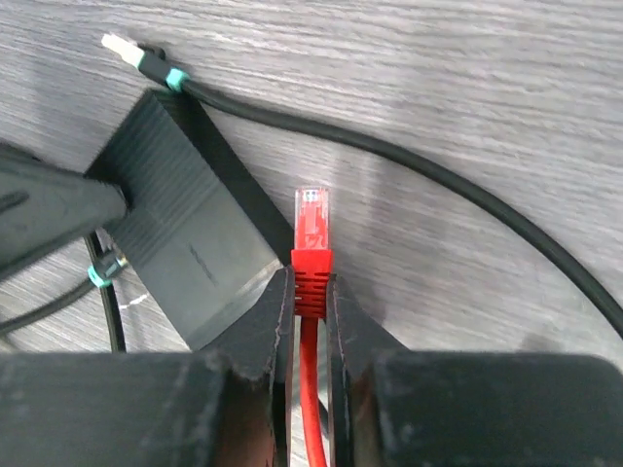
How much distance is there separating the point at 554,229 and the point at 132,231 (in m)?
0.171

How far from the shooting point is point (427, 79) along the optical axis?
154 mm

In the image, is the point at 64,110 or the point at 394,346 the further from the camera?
the point at 64,110

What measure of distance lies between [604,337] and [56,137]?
275 millimetres

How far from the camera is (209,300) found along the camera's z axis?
17.9 cm

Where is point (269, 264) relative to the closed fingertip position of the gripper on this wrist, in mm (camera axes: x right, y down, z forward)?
(-17, -5, 15)

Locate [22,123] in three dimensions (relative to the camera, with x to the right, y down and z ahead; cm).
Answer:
(-16.6, -6.3, 24.4)

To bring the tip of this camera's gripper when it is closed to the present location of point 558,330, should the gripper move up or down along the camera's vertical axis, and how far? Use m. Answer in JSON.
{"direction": "down", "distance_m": 0.018}

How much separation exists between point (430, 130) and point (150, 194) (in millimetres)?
117

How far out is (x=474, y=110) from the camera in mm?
149

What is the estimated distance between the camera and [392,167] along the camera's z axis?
0.540 ft

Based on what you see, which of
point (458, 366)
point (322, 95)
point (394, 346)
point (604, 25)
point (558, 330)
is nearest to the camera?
point (458, 366)

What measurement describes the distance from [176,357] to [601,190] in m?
0.151

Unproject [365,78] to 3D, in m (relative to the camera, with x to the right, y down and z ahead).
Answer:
(0.021, -0.060, 0.163)

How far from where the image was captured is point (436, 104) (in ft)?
0.506

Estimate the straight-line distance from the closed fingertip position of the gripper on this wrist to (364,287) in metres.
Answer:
0.036

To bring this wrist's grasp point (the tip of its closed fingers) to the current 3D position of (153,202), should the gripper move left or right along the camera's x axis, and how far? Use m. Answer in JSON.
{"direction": "left", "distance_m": 0.068}

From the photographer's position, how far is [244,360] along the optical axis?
75 millimetres

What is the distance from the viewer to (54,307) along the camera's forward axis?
0.253 meters

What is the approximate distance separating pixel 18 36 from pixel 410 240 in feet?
0.780

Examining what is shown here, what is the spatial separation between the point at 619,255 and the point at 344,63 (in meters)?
0.121

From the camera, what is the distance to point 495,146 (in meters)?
0.149

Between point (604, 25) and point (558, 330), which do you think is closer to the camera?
point (604, 25)

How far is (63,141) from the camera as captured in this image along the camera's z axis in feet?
0.765

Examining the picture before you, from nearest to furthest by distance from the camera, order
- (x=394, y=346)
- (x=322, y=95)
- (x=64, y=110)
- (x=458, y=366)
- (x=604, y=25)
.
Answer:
(x=458, y=366) < (x=394, y=346) < (x=604, y=25) < (x=322, y=95) < (x=64, y=110)

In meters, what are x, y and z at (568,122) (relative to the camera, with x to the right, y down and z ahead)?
(0.087, -0.038, 0.139)
